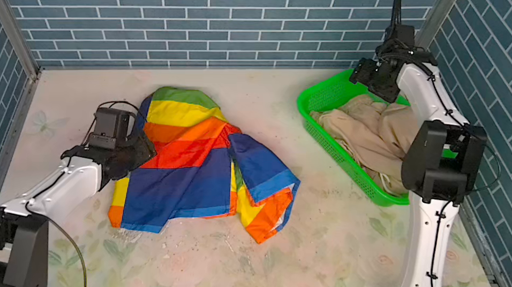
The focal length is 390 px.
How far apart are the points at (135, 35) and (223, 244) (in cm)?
65.0
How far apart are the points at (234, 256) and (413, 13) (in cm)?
83.7
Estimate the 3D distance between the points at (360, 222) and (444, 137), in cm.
37.5
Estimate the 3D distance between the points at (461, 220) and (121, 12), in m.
1.021
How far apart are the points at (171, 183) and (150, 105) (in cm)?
23.7
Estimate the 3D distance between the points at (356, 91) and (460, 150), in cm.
48.9
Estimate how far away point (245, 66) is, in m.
1.291
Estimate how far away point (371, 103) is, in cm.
107.9
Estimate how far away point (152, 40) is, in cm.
120.2
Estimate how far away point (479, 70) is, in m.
0.961
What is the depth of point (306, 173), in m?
1.006
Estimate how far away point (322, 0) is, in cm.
108.6
